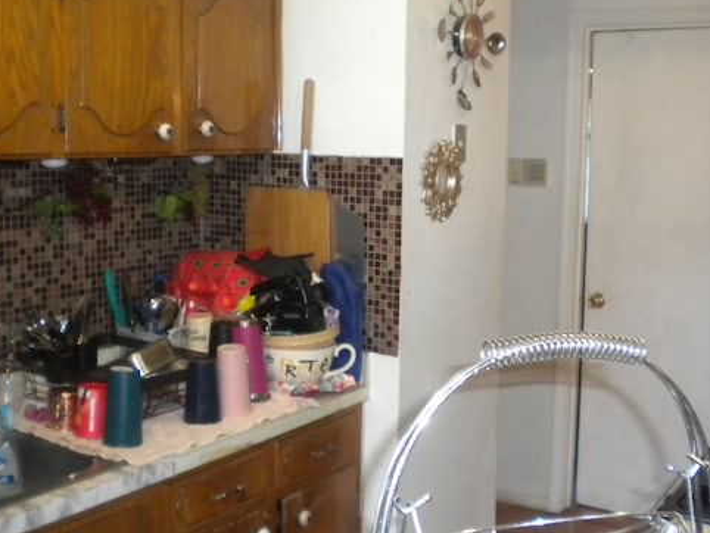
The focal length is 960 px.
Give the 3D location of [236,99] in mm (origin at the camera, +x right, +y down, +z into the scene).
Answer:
(-328, -463, 2654)

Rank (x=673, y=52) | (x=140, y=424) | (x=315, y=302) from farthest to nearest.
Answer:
(x=673, y=52)
(x=315, y=302)
(x=140, y=424)

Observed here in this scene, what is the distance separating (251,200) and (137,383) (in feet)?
3.06

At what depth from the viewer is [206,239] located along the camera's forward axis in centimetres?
307

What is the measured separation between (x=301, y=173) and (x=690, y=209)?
64.2 inches

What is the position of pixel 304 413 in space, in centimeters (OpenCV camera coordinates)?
(-13, 37, 243)

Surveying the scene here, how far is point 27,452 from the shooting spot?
6.96 feet

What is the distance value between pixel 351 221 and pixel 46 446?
1.02 m

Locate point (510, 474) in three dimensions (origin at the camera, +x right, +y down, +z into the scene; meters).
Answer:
(0.66, 0.89, 4.09)

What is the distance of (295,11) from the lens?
9.01 feet

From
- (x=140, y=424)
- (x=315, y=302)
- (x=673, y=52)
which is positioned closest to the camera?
(x=140, y=424)

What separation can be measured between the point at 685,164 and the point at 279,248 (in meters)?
1.67

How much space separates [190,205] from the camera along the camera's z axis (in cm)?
294

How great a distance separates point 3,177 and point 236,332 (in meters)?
0.69

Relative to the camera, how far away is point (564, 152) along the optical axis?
3751mm

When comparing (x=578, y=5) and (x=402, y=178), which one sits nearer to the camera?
(x=402, y=178)

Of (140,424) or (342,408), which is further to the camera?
(342,408)

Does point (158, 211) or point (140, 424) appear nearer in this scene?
point (140, 424)

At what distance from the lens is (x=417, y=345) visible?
2711 millimetres

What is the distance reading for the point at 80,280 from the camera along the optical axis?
263 centimetres

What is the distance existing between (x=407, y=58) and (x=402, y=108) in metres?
0.13

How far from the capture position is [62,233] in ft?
8.33

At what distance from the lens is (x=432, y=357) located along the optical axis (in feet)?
9.16
